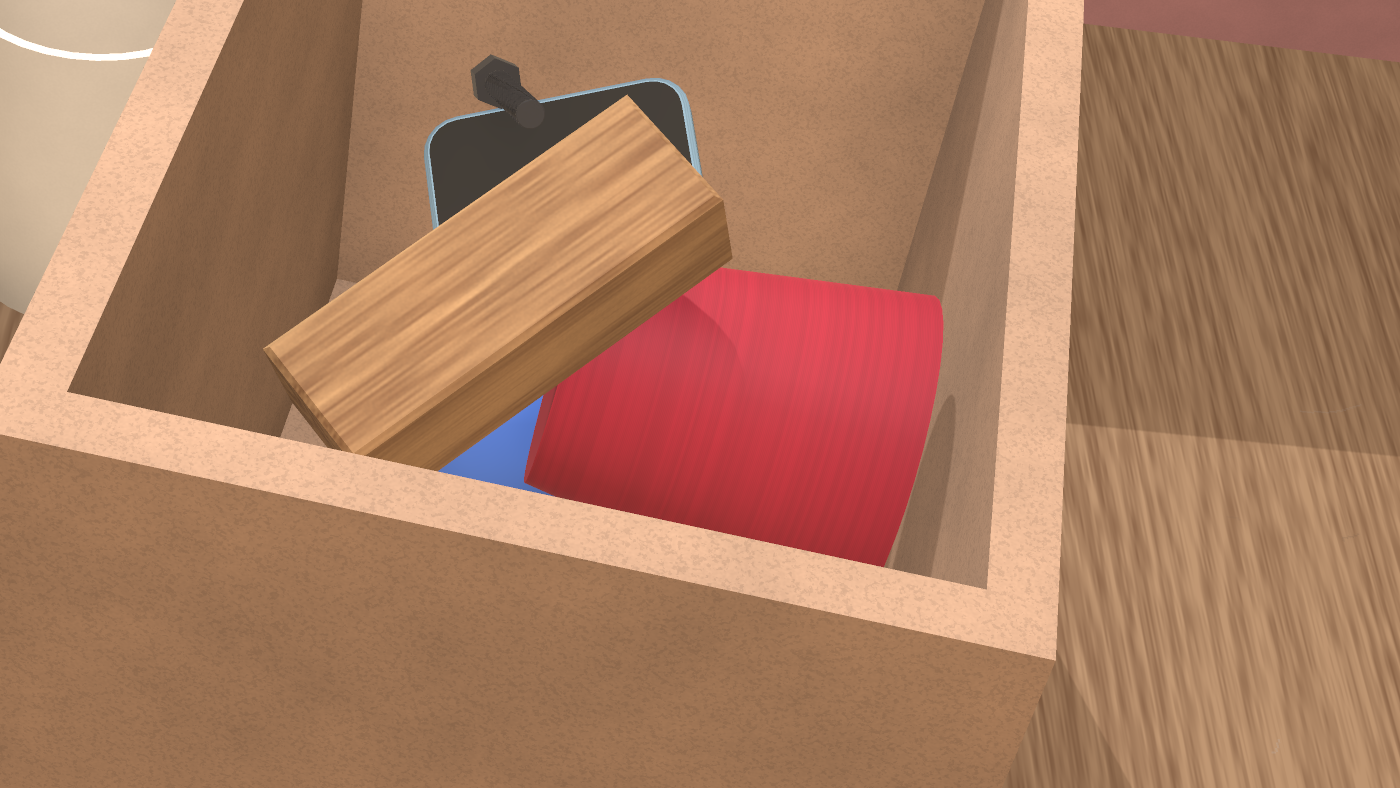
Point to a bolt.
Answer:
(506,91)

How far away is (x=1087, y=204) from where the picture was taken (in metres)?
0.910

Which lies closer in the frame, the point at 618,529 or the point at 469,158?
the point at 618,529

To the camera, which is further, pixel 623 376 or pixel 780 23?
pixel 780 23

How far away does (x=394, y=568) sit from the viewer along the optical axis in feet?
1.538

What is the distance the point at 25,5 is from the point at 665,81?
0.215 m

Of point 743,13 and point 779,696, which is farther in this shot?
point 743,13

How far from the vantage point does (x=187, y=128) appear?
1.725ft

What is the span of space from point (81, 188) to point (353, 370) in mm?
244

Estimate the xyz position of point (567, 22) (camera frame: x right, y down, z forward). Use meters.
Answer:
(-0.038, -0.107, 0.733)

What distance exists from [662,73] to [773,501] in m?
0.213

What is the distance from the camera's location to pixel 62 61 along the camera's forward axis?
712 mm

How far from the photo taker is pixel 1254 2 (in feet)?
3.661

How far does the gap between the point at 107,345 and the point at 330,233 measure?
28.5 cm

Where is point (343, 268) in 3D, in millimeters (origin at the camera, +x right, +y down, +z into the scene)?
(-113, -40, 811)

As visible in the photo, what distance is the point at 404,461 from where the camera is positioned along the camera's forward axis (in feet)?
1.768

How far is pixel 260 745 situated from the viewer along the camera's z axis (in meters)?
0.512

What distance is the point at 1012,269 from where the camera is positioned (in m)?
0.536
